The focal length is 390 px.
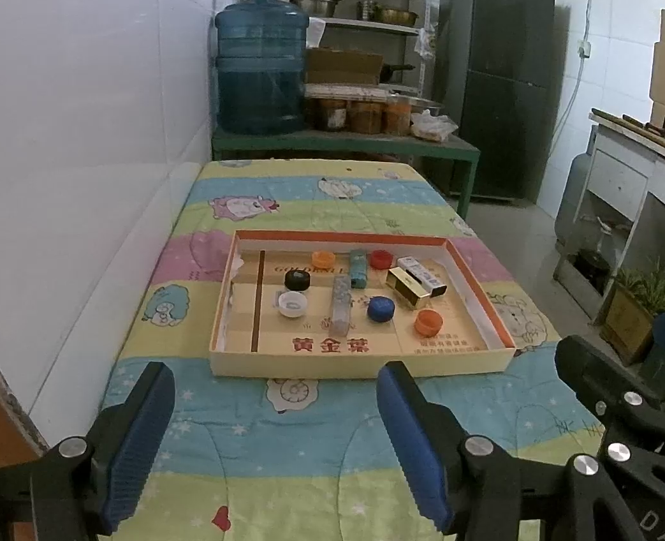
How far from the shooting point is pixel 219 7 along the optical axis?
98.1cm

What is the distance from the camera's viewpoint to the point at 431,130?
1.127m

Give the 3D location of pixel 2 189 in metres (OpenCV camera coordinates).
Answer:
(-0.186, -0.047, 0.161)

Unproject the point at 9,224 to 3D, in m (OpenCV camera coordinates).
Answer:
(-0.188, -0.027, 0.172)

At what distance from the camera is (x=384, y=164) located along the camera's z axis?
0.930 m

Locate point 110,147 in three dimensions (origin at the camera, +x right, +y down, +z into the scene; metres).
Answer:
(-0.213, -0.122, 0.324)

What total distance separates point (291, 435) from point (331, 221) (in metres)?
0.398

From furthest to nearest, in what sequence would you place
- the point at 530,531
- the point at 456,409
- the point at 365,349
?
the point at 365,349, the point at 456,409, the point at 530,531

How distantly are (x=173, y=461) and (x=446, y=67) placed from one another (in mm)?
2343

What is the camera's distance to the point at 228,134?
1031 mm

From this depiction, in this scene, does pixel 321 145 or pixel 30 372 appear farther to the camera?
pixel 321 145

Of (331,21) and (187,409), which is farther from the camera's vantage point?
(331,21)

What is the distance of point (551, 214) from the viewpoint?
2.256m

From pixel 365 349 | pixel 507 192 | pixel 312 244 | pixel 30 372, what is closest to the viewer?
pixel 30 372

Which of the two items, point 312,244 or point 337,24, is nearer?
point 312,244

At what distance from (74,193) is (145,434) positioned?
0.252m

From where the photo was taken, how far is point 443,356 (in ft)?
1.149

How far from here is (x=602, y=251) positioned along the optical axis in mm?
1384

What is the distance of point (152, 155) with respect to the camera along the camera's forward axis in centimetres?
46.3

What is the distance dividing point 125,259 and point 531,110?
2.377m

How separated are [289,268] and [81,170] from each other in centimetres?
28.9

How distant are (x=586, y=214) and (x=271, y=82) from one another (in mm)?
1334

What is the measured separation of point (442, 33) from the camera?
6.492ft
